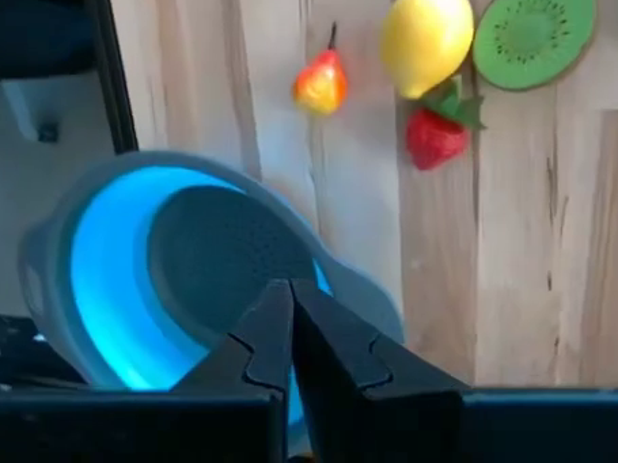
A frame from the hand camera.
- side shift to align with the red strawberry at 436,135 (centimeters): 8.3 to the right
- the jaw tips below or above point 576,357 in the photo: above
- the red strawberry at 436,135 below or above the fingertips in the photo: above
